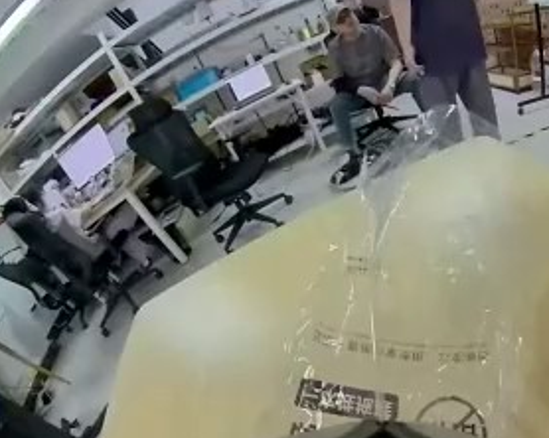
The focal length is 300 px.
Find the difference in distance from the camera, pixel [103, 314] versus pixel [538, 139]. In meters, please. Answer: 1.08 m
Please give distance of pixel [155, 196] from pixel [186, 294]. In meters, please. Answer: 3.40 m
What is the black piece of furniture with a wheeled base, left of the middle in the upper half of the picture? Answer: It is an office chair.
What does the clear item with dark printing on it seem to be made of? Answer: It seems to be made of thin, clear plastic.
Could you tell me how far apart pixel [540, 279] and the bag at [405, 302] really are in meters? Answer: 0.11 m
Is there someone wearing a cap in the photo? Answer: Yes, there is.
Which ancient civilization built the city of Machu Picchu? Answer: The Inca built Machu Picchu.
